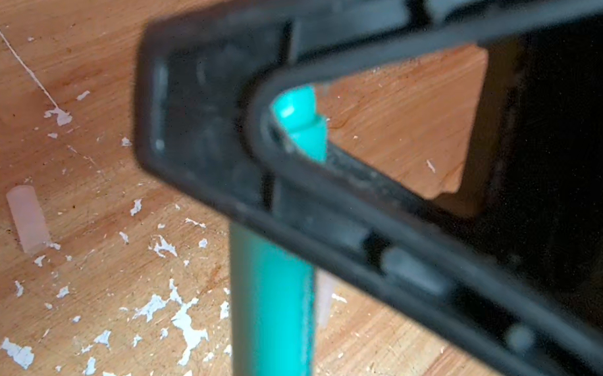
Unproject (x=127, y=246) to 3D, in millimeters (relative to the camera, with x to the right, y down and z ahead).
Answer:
(-113, 35, 279)

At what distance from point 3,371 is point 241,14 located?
10.61 inches

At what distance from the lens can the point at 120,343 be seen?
0.260m

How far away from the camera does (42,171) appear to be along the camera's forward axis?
0.894ft

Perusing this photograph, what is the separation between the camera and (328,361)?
12.15 inches

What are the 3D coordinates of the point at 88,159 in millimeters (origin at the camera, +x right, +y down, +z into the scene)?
(-143, -18, 286)

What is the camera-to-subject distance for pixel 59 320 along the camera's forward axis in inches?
9.88

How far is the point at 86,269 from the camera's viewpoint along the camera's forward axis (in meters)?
0.265

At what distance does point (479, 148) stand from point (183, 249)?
237 mm

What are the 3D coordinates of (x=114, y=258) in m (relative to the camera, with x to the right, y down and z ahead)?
(-0.119, 0.042, 0.273)

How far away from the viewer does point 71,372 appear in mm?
245

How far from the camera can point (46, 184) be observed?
0.889ft

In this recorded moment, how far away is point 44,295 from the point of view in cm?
25.2

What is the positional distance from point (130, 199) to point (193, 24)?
0.873 feet

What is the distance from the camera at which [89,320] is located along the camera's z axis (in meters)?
0.257
